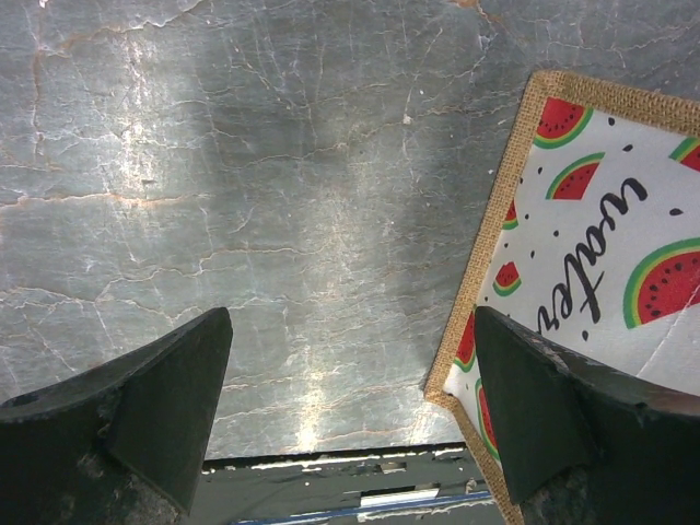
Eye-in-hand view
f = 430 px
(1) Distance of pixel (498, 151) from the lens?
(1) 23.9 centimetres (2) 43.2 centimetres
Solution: 1
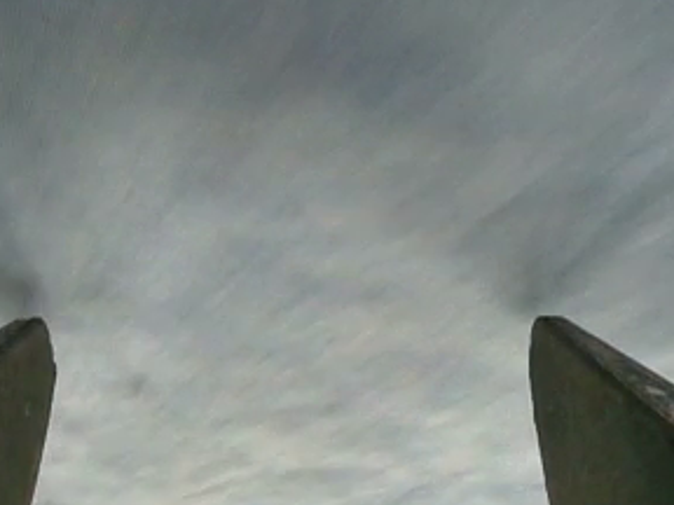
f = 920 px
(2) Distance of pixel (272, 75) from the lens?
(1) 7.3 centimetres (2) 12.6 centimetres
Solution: 2
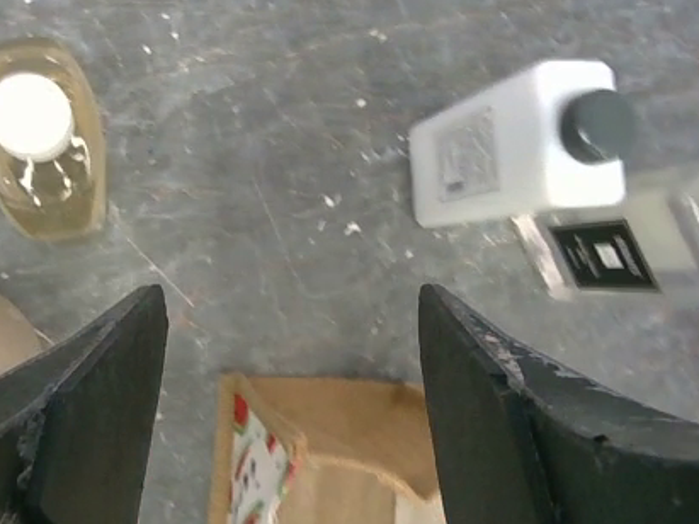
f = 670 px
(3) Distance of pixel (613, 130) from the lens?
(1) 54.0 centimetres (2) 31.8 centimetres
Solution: 2
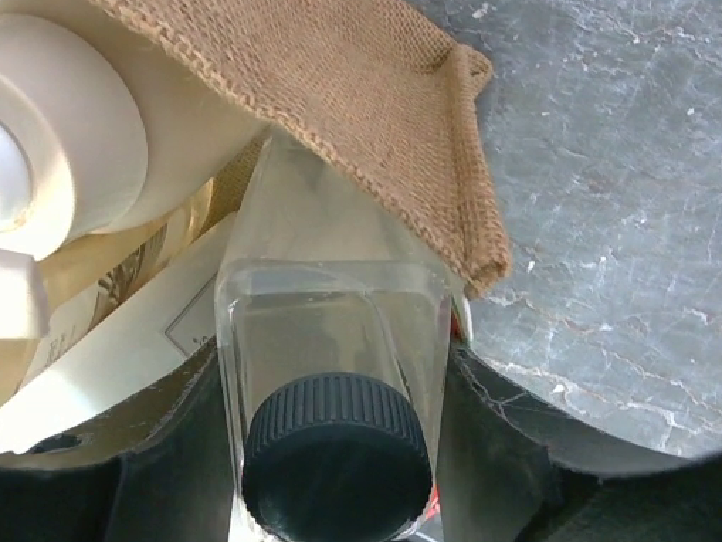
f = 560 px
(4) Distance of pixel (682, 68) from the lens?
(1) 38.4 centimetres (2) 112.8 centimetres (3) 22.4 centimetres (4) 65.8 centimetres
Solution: 3
